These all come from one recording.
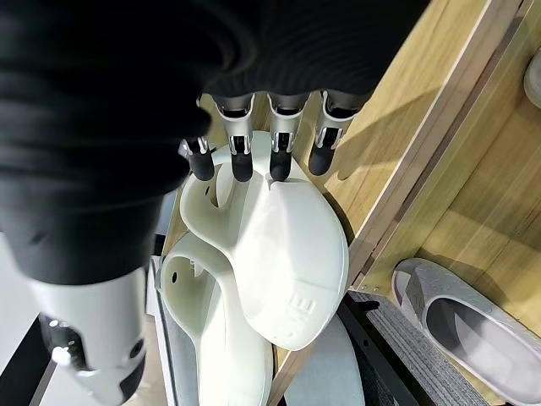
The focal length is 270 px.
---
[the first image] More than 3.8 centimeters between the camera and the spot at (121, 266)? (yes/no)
yes
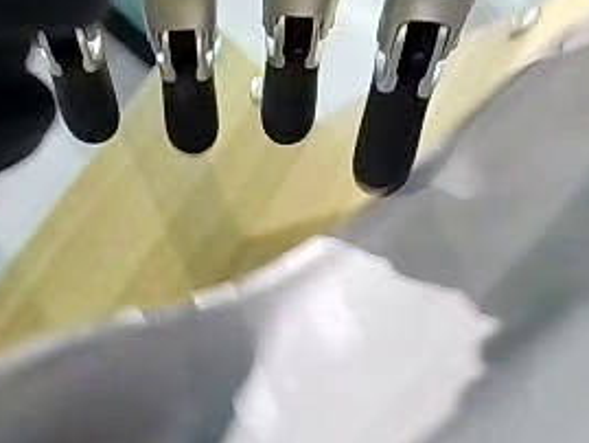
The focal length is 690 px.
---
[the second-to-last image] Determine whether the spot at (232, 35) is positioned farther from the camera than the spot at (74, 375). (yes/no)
no
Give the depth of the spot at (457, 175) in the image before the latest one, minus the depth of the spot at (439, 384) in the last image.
24.0 centimeters
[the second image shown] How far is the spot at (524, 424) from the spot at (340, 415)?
4.2 centimeters
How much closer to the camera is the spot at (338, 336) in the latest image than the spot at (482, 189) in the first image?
19.9 centimeters
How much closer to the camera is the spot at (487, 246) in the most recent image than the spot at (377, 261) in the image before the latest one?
28.6 centimeters
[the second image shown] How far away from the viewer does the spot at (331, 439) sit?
13.7 centimeters
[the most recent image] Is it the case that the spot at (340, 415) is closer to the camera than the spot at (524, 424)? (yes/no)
no
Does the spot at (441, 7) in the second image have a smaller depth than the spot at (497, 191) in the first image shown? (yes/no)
yes
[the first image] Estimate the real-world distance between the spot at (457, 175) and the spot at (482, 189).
3.5 centimeters
